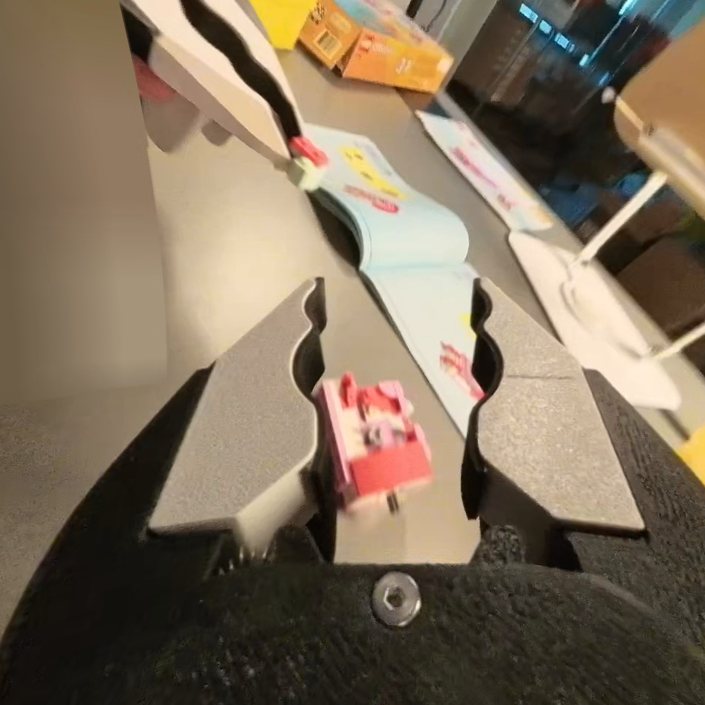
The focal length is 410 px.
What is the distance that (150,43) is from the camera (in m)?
0.15

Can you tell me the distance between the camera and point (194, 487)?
0.07 meters

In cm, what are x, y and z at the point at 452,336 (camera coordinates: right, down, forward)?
(7.6, -1.3, 29.5)

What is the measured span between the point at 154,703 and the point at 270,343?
68 mm

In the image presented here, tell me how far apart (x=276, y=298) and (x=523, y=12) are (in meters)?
4.06

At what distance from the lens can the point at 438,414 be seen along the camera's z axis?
0.25 meters

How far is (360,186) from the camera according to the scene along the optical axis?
347mm

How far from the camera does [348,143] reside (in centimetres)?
40.2

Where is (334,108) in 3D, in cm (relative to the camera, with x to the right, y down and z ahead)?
(-1.9, -27.5, 43.6)

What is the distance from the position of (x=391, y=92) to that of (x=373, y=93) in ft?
0.19

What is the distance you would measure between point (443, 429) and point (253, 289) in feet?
0.46

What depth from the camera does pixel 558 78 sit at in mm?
3509

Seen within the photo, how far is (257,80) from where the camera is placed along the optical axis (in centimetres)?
18.3

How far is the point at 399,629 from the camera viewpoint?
0.05 meters

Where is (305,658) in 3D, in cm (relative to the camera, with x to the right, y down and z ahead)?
(-0.5, 3.4, 4.9)

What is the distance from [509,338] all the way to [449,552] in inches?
5.68

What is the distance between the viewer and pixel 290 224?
0.29 m

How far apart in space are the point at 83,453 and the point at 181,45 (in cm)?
15.9
